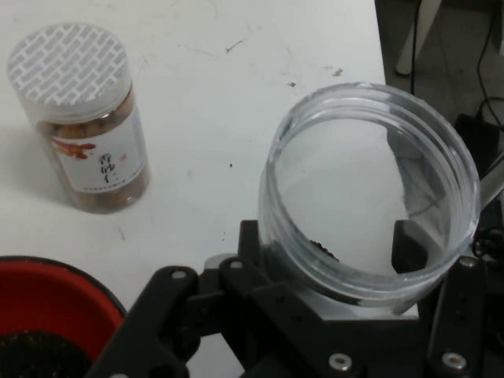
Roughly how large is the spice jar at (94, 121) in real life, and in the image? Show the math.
Real span ≈ 13.0 cm
Opposite edges: (49, 27), (133, 202)
Span in pixels = √((133 − 49)² + (202 − 27)²) = 194 px
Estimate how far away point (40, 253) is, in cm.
32.9
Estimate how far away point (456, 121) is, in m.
1.110
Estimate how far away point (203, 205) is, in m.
0.358
